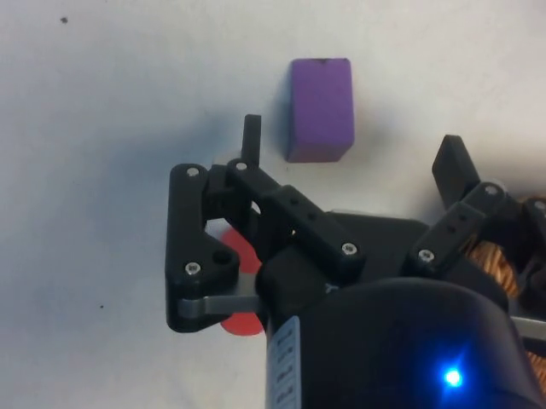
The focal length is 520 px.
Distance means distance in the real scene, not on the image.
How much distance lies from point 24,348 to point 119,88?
8.21 inches

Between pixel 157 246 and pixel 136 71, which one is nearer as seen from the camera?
pixel 136 71

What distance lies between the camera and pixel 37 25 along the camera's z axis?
23.4 centimetres

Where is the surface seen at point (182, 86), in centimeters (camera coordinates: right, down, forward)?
(-4.5, -6.3, 25.6)

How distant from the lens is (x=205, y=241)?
15.1 centimetres

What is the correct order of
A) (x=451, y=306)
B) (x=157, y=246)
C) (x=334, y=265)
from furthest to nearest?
(x=157, y=246)
(x=334, y=265)
(x=451, y=306)

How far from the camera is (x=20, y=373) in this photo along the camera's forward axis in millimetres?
374

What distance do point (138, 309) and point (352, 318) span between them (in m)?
0.259

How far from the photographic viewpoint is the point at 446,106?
10.85 inches

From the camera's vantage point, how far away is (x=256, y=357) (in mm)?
390

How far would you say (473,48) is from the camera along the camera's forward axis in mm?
258

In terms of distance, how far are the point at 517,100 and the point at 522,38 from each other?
3.3 centimetres

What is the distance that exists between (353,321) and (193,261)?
51mm

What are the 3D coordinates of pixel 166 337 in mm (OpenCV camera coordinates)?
(-76, 87, 366)

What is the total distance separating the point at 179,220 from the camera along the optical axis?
157 millimetres

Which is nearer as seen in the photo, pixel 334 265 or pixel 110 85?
pixel 334 265

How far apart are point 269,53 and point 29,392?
30.8 cm

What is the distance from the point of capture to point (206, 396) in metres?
0.413

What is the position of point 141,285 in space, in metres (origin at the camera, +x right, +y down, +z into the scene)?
(-0.085, 0.046, 0.333)

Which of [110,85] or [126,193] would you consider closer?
[110,85]

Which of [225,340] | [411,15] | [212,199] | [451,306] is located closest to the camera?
[451,306]

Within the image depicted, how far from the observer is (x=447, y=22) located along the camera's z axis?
0.250 meters
